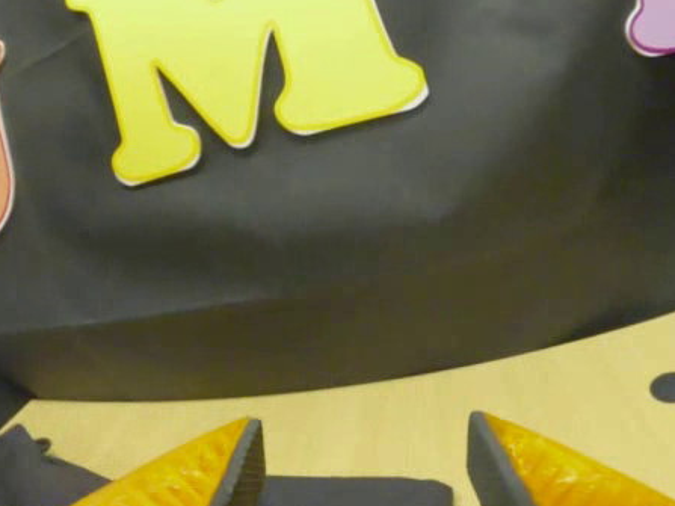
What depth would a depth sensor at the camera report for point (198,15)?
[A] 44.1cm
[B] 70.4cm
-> [A] 44.1cm
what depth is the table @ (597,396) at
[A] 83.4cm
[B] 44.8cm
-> [B] 44.8cm
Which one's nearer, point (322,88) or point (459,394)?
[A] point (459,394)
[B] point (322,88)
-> [B] point (322,88)
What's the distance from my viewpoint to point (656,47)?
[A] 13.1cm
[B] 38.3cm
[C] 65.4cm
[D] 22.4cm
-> [B] 38.3cm
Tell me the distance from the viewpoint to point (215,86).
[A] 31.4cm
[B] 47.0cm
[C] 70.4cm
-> [B] 47.0cm
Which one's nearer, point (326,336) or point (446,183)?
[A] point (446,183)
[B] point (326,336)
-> [A] point (446,183)
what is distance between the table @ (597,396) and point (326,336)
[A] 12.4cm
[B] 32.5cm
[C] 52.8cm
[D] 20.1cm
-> [B] 32.5cm
